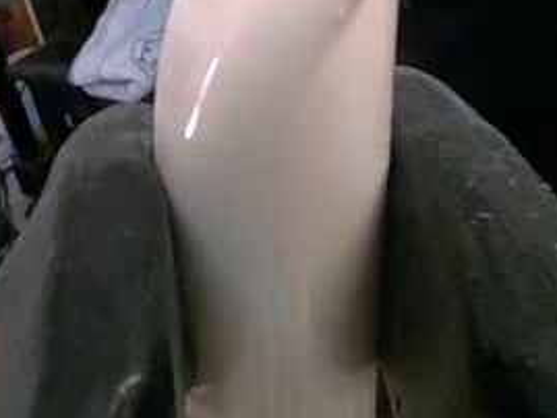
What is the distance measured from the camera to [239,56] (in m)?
0.065

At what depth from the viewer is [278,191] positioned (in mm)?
70

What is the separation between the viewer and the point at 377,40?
0.222 feet

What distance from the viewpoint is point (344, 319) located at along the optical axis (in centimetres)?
8.1

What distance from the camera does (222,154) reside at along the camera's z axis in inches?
2.73

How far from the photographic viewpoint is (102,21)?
112.4cm

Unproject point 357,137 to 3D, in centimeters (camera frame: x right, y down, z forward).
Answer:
(0.6, -0.6, 7.0)

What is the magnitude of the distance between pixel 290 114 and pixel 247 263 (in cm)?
1.5

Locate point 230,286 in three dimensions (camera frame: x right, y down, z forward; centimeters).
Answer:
(-0.5, 0.7, 7.7)

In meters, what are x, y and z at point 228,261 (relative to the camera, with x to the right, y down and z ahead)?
(-0.005, 0.005, 0.076)

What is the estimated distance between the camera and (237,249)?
0.075 meters

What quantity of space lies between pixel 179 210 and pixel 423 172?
0.070 feet

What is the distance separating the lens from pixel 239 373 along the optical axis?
84mm

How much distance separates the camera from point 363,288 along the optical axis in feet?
0.264
